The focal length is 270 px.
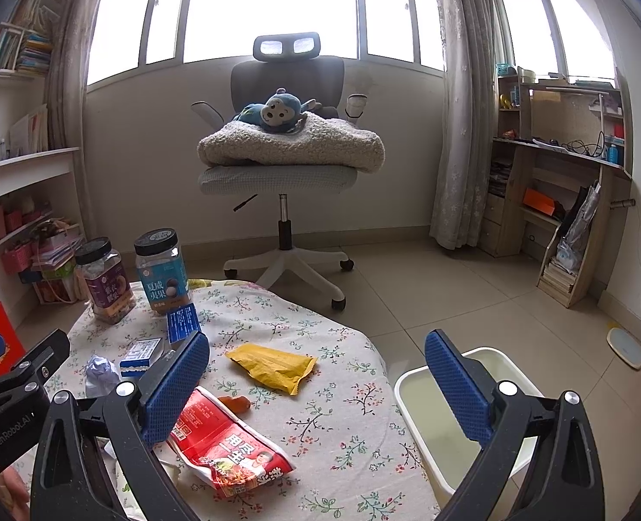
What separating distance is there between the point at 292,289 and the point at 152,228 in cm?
84.6

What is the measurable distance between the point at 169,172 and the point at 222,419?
4.111ft

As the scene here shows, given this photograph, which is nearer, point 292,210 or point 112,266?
point 112,266

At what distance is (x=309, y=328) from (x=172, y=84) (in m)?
1.31

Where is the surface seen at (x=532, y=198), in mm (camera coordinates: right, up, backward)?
(1261, 368, -1179)

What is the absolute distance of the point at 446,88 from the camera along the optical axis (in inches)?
43.29

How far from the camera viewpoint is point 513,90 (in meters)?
1.17

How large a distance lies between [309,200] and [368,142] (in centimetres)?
72.7

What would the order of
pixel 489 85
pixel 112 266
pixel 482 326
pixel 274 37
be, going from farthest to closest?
pixel 489 85, pixel 274 37, pixel 482 326, pixel 112 266

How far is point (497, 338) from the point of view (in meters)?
0.76

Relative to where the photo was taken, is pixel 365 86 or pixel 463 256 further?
pixel 463 256

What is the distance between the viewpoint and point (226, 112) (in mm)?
1081

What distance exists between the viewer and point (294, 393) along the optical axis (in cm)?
32.2

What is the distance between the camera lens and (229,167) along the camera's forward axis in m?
0.70

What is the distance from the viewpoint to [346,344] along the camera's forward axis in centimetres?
42.1

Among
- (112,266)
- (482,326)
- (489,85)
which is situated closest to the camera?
(112,266)

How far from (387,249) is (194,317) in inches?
47.91

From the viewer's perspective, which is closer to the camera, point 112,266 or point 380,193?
point 112,266

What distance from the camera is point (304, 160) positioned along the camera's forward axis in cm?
68.5

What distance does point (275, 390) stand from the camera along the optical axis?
13.14 inches

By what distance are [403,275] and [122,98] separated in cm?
168.7

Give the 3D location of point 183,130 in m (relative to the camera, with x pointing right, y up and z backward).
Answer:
(-0.667, 0.634, -1.064)

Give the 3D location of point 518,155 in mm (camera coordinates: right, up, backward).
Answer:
(1132, 598, -1123)
